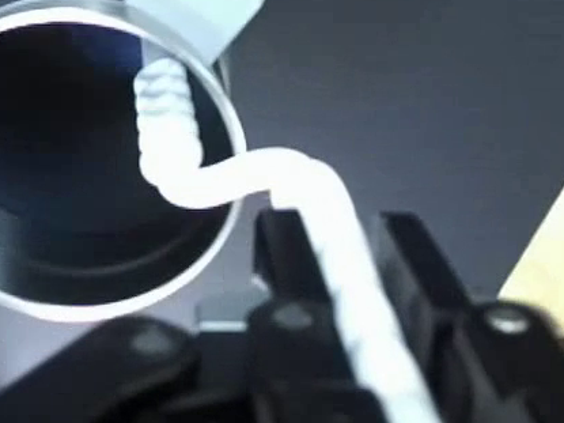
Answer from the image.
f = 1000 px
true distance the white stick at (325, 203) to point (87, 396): 0.071 metres
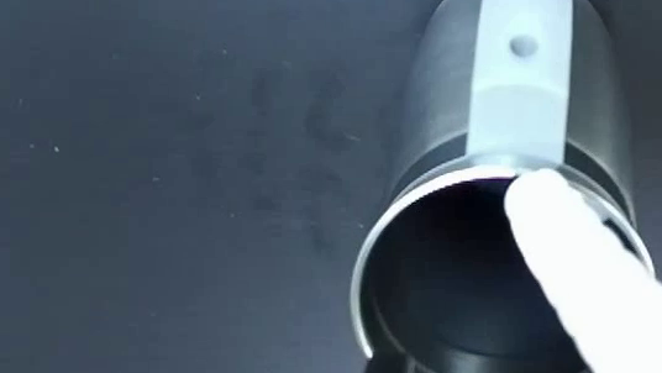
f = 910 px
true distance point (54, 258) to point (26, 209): 0.031 metres
